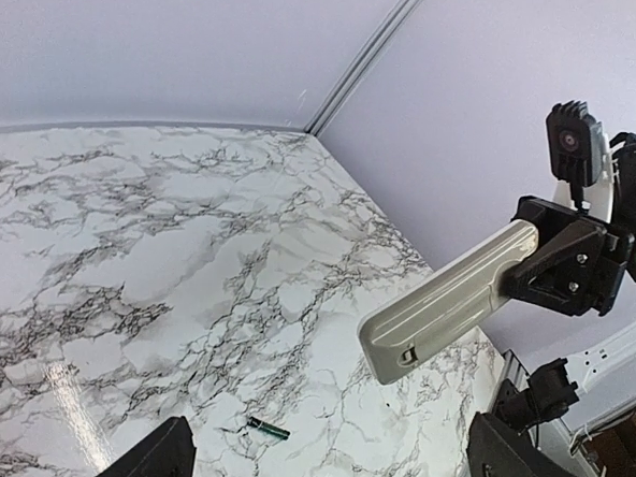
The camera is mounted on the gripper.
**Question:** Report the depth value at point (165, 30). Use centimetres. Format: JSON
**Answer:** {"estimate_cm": 46}

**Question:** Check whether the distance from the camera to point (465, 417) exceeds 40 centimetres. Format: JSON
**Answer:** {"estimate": true}

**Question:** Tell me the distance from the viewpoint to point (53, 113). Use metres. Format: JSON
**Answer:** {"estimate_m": 0.42}

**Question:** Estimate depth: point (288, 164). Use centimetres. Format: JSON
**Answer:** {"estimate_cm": 71}

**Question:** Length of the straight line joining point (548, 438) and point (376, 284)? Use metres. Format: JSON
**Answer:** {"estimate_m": 0.51}

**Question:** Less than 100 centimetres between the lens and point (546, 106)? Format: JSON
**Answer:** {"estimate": true}

